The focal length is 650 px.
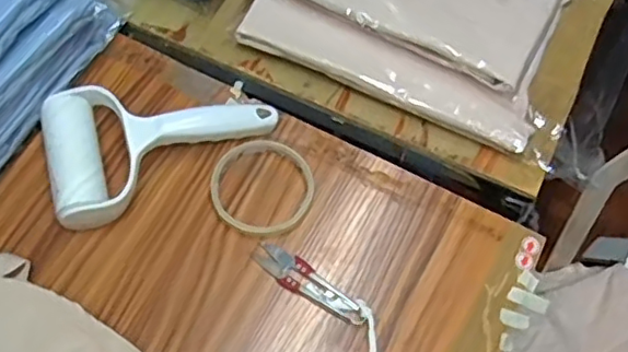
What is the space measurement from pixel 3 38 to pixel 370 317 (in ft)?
1.136

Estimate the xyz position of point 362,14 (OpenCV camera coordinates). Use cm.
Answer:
(4.3, -14.1, 57.0)

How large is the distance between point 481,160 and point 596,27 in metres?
0.198

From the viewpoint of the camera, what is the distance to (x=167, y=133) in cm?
52.8

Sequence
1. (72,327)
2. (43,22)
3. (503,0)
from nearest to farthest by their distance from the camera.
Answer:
(72,327)
(43,22)
(503,0)

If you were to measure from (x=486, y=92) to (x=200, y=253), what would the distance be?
0.278 metres

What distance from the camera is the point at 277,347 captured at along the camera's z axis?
500mm

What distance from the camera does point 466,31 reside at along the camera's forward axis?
0.567 metres

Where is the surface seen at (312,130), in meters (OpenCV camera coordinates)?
(-0.001, -0.040, 0.578)

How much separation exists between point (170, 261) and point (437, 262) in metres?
0.217

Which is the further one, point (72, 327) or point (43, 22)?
point (43, 22)

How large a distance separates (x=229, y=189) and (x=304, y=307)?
117mm

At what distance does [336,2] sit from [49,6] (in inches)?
9.35

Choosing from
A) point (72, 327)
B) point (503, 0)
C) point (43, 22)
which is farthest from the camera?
point (503, 0)

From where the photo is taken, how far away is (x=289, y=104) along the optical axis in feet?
2.003

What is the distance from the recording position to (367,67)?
0.612m

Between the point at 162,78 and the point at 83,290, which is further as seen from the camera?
the point at 162,78

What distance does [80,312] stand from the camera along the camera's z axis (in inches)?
18.59

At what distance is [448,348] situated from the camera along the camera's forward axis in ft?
1.640

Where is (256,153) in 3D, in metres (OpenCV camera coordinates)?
(-0.050, -0.020, 0.568)

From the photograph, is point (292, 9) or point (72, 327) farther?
point (292, 9)

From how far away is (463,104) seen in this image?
57.7 cm

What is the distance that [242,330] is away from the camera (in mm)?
505
